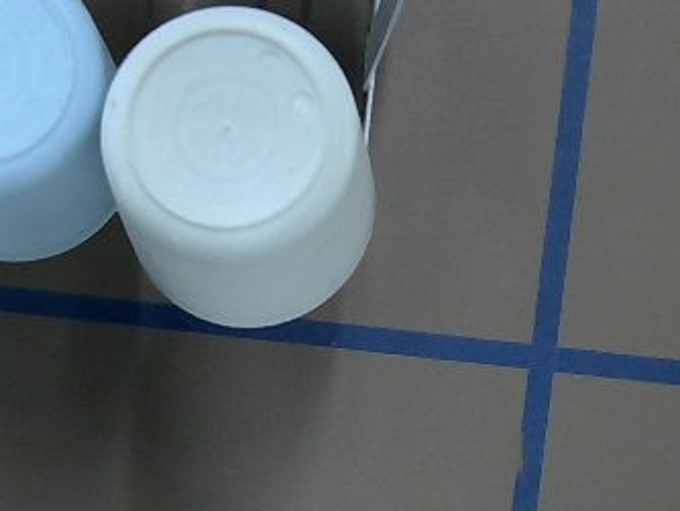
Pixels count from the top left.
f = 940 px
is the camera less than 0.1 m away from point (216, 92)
no
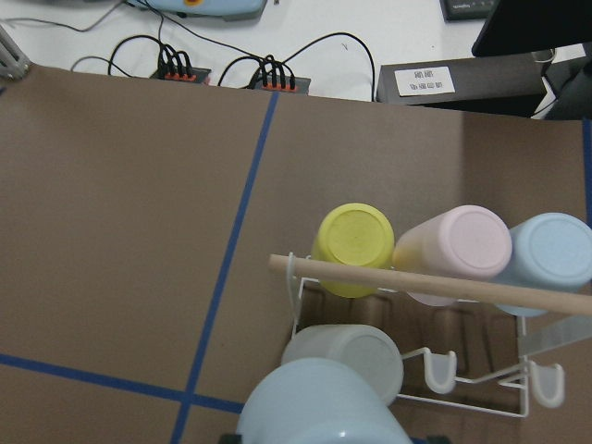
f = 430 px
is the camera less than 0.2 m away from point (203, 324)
no
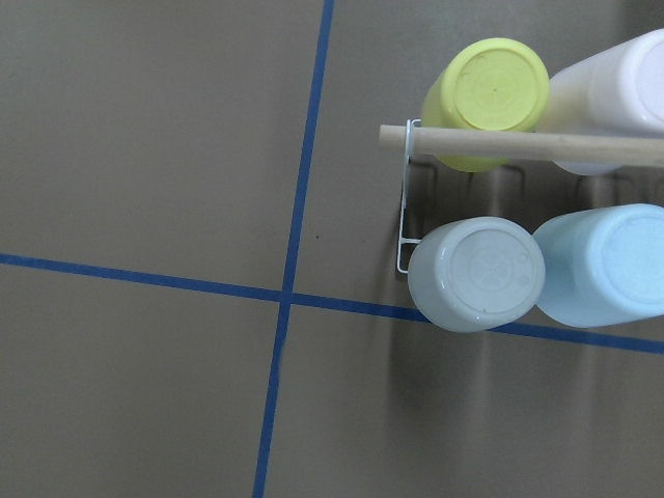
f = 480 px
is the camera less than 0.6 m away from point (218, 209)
yes
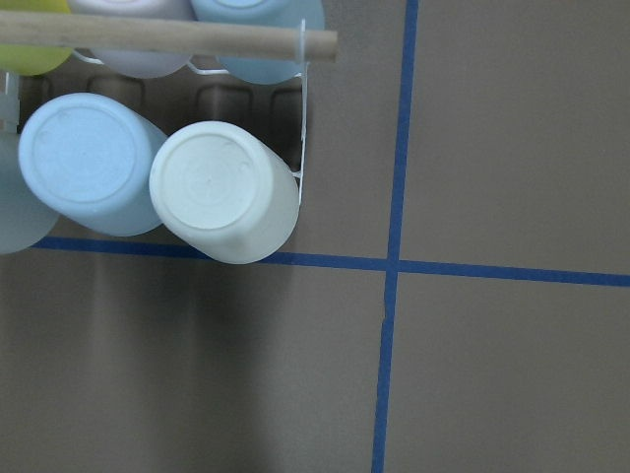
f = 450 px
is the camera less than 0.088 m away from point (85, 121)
no
